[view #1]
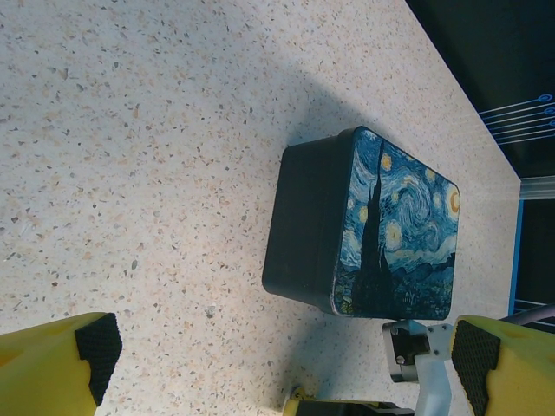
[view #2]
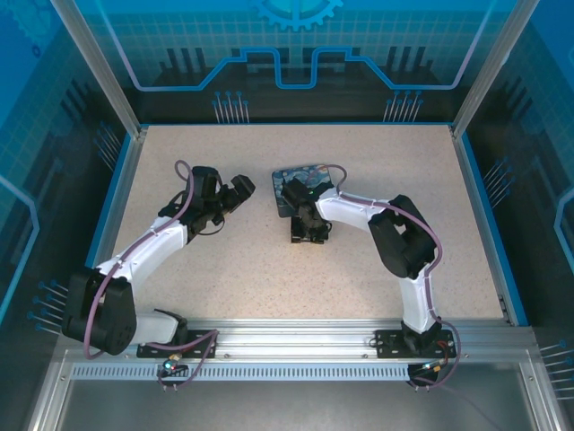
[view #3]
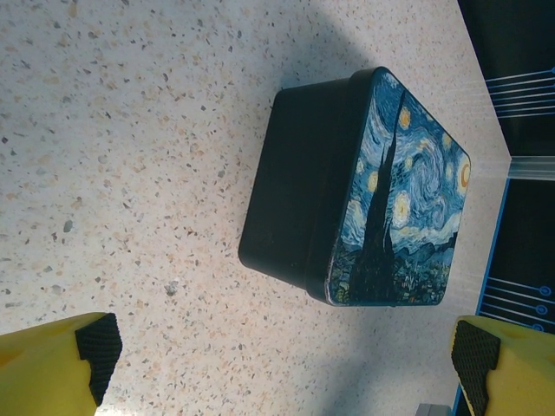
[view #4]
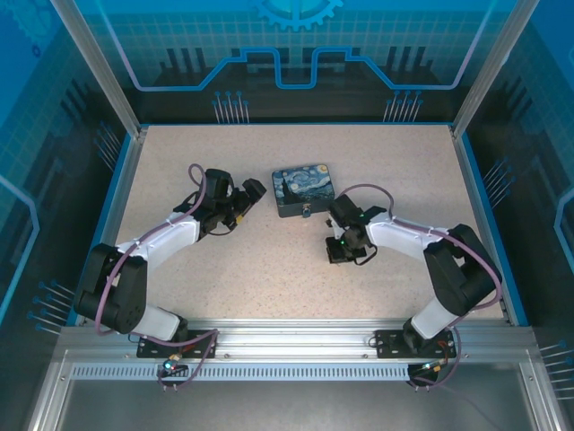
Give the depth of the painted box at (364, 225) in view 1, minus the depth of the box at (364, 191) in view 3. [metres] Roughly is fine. 0.05
